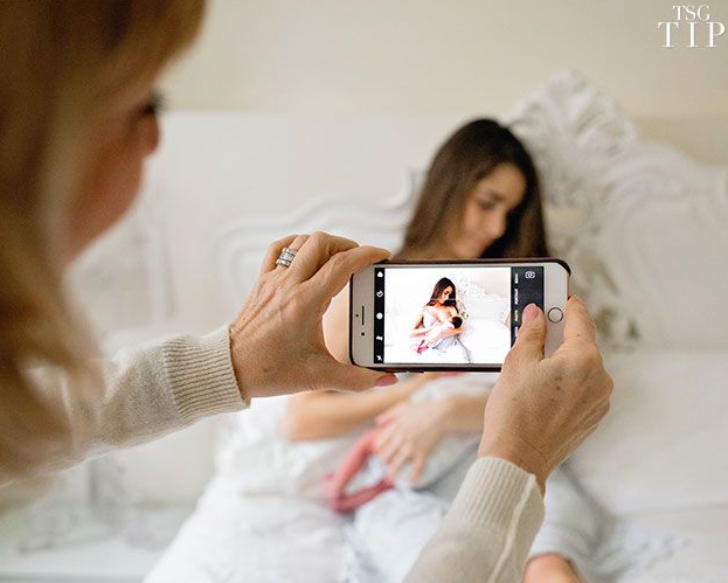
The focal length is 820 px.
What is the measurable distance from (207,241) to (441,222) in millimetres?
438

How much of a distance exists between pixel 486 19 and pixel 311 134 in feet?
1.11

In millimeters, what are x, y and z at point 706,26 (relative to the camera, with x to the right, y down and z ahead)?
(422, -327, 1007)

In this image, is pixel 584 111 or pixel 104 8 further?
pixel 584 111

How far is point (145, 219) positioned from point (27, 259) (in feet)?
3.41

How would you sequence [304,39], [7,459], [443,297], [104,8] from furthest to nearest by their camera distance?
[304,39] > [443,297] > [7,459] > [104,8]

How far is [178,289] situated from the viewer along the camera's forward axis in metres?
1.41

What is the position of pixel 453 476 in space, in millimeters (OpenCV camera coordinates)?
(117, 241, 1063)

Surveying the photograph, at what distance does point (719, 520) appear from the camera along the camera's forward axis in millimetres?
1004

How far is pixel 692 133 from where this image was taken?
1.28 meters

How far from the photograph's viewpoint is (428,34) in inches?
51.8

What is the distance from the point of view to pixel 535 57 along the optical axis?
4.27 feet

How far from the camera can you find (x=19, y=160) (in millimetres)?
377

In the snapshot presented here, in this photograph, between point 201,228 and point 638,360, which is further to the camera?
point 201,228

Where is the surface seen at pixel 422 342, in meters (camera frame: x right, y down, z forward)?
(0.05, 0.05, 0.72)

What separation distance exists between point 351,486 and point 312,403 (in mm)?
125

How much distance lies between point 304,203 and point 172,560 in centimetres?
64

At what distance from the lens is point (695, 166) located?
1262 mm

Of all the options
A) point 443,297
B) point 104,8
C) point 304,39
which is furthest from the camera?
point 304,39

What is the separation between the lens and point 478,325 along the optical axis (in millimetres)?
715

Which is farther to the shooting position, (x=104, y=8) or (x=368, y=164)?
(x=368, y=164)

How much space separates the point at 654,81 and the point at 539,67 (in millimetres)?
184

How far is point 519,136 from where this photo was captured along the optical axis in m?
1.26
